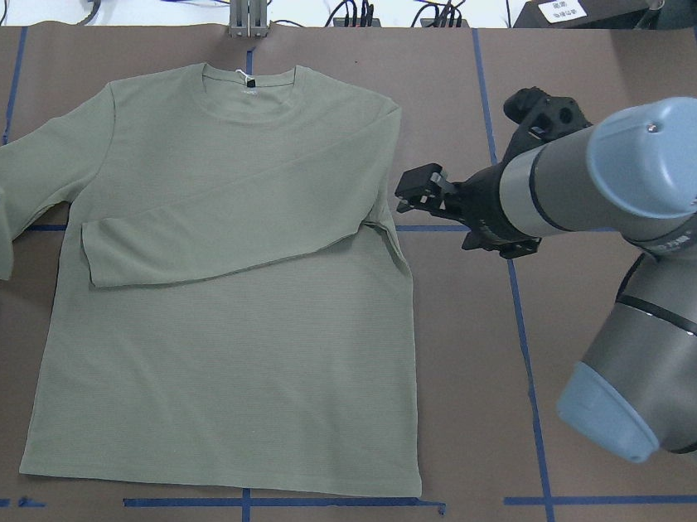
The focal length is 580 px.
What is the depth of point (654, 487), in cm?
76.8
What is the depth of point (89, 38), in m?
1.028
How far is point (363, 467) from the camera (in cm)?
76.9
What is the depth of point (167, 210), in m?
0.900
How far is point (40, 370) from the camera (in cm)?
81.2
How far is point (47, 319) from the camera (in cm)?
84.4
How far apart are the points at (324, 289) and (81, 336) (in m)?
0.359
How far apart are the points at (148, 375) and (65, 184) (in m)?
0.336
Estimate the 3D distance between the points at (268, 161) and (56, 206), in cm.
34.2
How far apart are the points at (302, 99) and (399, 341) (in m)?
0.446
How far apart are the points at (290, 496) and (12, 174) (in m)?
0.653
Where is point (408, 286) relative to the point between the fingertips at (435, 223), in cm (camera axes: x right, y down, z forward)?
1.4, 7.0, 18.3
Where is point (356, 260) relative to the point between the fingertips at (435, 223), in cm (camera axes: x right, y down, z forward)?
-5.9, 3.1, 20.3
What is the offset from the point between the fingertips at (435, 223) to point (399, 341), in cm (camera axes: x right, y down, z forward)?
-0.7, 15.0, 15.3
